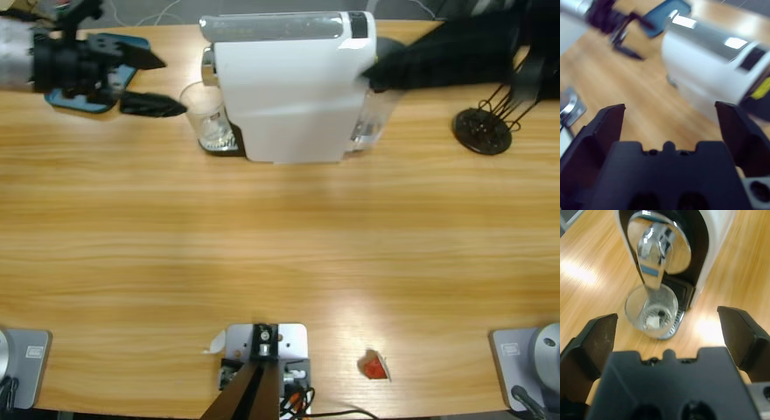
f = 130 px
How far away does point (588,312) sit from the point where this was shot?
about 29.3 cm
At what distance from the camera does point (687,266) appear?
about 13.5 cm
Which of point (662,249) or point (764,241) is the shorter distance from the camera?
point (662,249)
